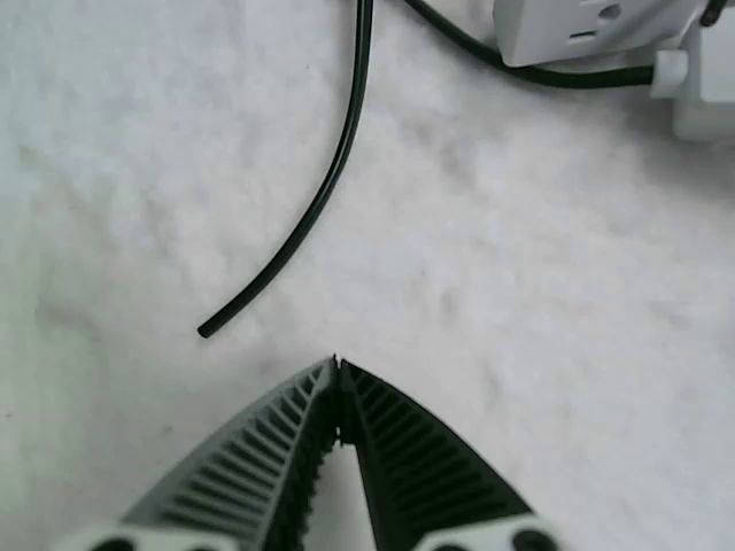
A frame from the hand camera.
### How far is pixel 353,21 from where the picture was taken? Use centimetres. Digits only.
16

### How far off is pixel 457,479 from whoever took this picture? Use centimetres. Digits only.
9

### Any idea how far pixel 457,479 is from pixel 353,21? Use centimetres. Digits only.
13

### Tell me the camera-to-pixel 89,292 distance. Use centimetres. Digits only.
16

